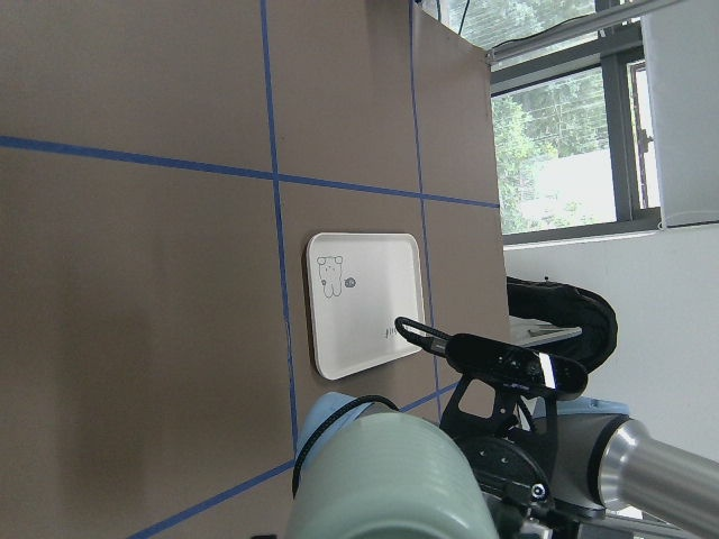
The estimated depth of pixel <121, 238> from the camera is 549mm.
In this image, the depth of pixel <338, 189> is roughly 841mm.
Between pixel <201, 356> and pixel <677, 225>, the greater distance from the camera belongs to pixel <677, 225>.
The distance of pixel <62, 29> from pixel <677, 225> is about 2057mm.
